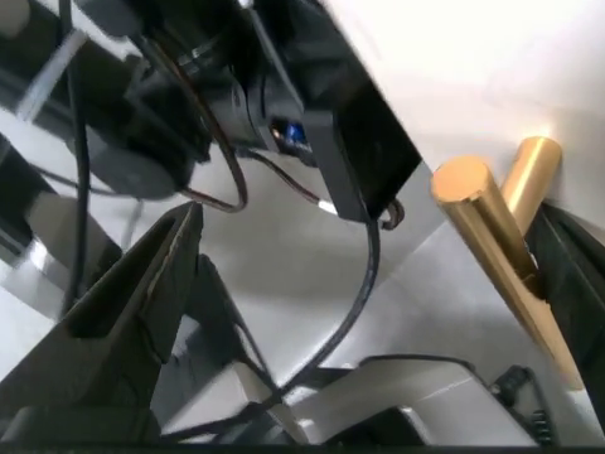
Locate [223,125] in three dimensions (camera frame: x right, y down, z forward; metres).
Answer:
(-0.046, -0.061, 0.248)

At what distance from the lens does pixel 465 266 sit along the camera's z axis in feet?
2.67

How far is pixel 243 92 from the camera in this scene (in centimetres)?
22.5

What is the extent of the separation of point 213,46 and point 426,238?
0.74m

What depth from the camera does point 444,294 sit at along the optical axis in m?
0.82

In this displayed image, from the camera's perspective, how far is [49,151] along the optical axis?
53.4 centimetres

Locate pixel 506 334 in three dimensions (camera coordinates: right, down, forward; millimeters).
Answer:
(363, 192, 702)

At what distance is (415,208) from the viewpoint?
0.82m

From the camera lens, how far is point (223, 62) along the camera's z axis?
0.22 meters

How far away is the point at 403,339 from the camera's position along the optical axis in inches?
33.07

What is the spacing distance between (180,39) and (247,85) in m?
0.04

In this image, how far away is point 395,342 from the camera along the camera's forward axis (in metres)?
0.85

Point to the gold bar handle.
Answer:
(497,240)
